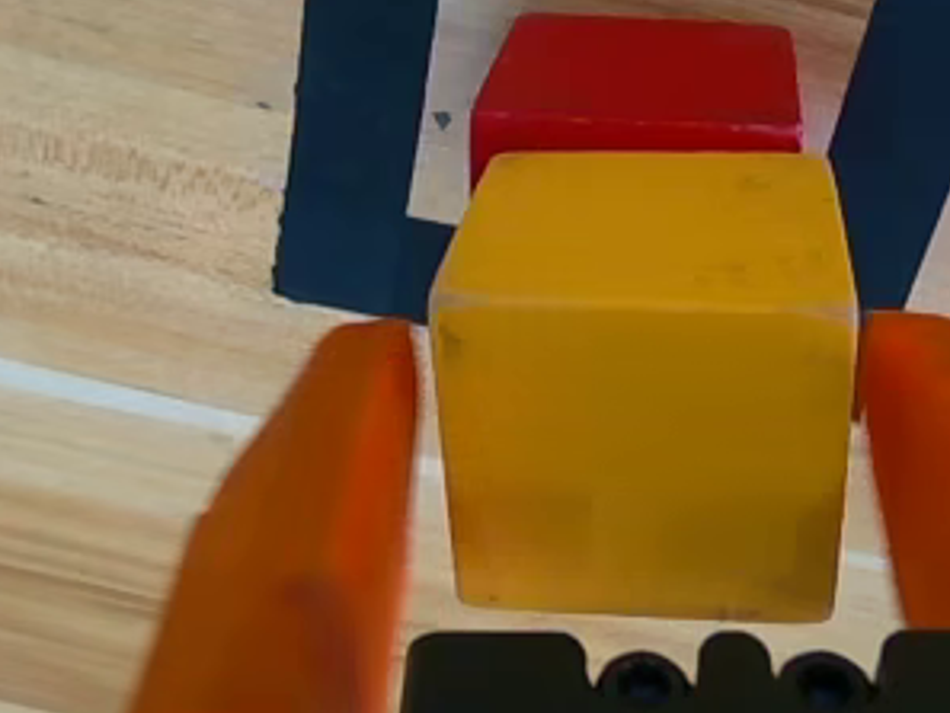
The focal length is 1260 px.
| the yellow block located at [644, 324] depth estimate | 11.8 centimeters |
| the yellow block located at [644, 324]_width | 4.0 centimeters |
